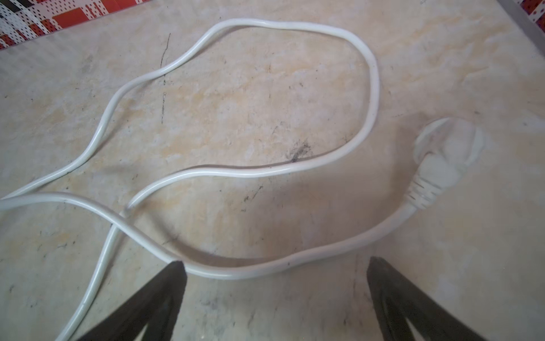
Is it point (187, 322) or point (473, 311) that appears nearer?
point (473, 311)

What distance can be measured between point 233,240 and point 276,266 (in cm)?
3.8

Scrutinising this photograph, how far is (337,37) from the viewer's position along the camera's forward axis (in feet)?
0.670

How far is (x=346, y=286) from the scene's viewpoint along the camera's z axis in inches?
4.85

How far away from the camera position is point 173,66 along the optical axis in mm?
237

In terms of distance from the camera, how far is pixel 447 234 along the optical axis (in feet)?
0.401

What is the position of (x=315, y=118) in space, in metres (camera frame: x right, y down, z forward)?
(0.037, -0.042, 0.173)

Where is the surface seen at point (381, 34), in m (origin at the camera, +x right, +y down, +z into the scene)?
(0.108, -0.126, 0.193)

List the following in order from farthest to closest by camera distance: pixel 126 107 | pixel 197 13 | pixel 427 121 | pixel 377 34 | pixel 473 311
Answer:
pixel 197 13
pixel 126 107
pixel 377 34
pixel 427 121
pixel 473 311

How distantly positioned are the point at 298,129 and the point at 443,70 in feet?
0.435

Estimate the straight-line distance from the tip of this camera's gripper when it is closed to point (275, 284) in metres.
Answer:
0.044

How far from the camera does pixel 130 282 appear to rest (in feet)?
0.502

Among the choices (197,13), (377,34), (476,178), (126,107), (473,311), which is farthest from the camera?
(197,13)

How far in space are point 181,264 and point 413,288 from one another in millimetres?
102

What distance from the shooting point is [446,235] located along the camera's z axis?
0.122 meters

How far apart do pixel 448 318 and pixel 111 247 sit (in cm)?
21.9

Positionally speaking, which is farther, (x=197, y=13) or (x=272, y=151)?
(x=197, y=13)

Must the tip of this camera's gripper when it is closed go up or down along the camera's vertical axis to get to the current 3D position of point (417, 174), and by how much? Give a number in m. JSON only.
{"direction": "up", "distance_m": 0.047}

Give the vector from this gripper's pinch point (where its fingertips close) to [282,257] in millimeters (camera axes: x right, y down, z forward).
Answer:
(5, 9, 42)

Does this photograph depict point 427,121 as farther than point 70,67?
No

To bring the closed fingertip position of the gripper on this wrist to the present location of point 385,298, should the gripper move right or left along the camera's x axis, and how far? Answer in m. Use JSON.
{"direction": "right", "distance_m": 0.048}

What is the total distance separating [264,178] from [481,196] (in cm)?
15.0

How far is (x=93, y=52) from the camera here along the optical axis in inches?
11.68

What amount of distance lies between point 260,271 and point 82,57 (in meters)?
0.404

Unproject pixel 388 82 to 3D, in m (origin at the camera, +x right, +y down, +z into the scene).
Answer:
(0.102, -0.071, 0.171)

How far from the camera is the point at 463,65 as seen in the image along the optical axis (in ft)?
0.533

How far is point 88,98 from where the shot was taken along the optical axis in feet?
0.839
